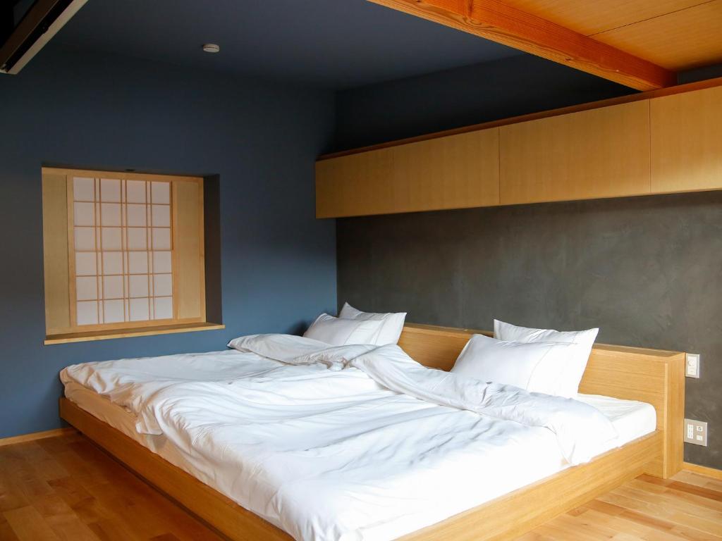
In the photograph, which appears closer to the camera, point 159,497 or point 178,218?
point 159,497

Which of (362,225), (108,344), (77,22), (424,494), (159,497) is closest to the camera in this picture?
(424,494)

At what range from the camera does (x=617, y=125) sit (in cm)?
343

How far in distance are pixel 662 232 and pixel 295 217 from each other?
2993 millimetres

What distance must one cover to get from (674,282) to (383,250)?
235cm

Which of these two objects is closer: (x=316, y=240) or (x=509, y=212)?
(x=509, y=212)

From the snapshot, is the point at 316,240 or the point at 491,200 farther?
the point at 316,240

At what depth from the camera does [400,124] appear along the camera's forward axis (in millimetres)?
5098

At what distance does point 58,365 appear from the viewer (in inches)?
172

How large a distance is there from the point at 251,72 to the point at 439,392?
3.09 metres

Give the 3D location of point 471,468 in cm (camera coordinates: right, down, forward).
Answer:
(43, 77, 245)

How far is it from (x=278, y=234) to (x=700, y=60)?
3345 mm

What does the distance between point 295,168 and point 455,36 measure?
1.97m

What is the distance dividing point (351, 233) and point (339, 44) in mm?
1772

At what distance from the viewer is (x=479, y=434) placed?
9.05 feet

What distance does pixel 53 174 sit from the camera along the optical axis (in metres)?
4.55

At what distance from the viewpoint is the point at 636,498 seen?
3.08 m

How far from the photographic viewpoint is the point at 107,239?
483 cm

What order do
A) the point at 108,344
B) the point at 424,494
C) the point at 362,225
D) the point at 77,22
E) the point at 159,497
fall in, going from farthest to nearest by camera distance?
the point at 362,225, the point at 108,344, the point at 77,22, the point at 159,497, the point at 424,494

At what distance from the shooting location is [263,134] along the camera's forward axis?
5277 mm

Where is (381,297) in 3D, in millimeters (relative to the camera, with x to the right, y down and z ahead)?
(174, 227, 5281)

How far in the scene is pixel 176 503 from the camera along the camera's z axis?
10.1 feet

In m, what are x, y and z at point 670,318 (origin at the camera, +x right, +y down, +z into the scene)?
(1.72, 0.27, 3.51)
